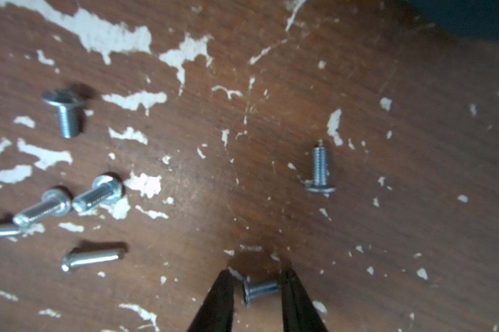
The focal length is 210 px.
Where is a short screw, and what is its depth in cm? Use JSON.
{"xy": [64, 99], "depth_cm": 7.4}
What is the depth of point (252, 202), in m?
0.088
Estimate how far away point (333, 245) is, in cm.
9.2
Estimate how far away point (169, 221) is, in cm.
9.2
